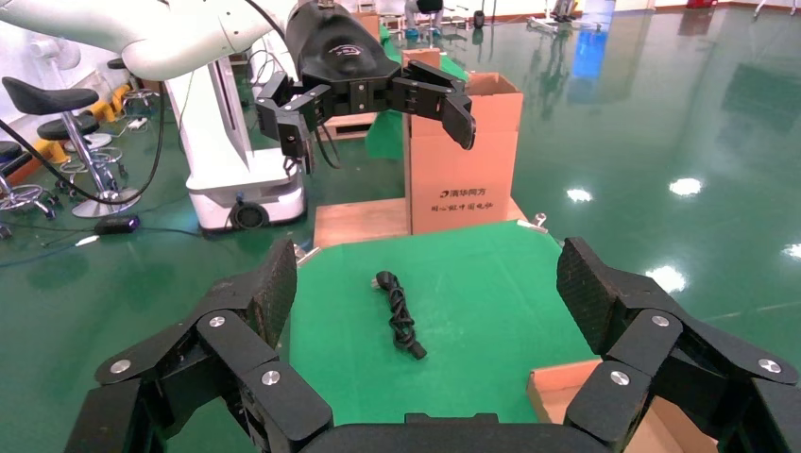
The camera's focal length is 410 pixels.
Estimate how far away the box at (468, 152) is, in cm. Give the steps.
Physical span ≈ 40.6 cm
Endpoints: (406, 155), (515, 150)
Span in pixels = sqrt((515 - 406)^2 + (155 - 150)^2) = 109 px
Depth = focal length * physical span / span in pixels = 410 * 40.6 / 109 = 152.7 cm
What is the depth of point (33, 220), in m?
2.521
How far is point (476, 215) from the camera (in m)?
1.698
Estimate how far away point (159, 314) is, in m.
1.797
